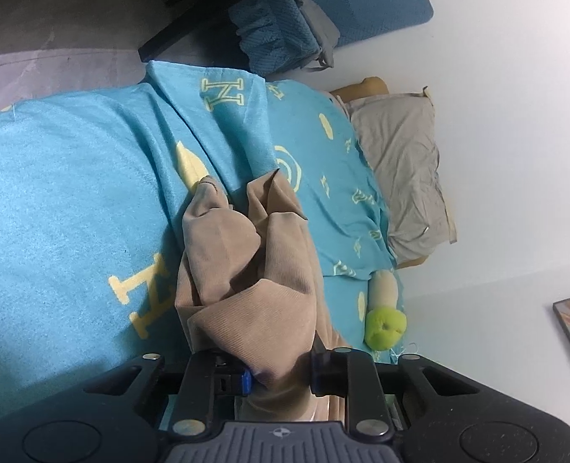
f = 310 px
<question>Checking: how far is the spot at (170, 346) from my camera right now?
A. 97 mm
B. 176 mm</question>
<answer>B. 176 mm</answer>
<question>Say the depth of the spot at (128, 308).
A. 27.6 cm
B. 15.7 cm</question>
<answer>B. 15.7 cm</answer>
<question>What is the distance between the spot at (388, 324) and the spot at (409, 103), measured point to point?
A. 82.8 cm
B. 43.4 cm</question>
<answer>A. 82.8 cm</answer>
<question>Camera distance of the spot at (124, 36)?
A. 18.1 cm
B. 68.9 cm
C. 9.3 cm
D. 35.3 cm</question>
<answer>B. 68.9 cm</answer>
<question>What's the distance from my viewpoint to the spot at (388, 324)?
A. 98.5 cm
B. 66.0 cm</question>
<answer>B. 66.0 cm</answer>
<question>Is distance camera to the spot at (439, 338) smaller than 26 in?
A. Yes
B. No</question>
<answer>B. No</answer>
